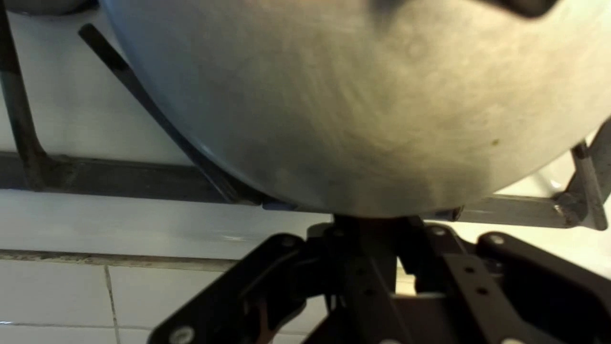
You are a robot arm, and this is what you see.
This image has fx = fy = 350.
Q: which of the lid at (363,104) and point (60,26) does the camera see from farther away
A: point (60,26)
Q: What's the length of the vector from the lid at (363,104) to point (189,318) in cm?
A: 6.8 cm
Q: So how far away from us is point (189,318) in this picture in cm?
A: 8.6 cm
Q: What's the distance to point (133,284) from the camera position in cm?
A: 23.1 cm
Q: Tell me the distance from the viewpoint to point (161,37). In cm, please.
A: 7.9 cm
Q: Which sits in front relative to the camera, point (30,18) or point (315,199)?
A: point (315,199)
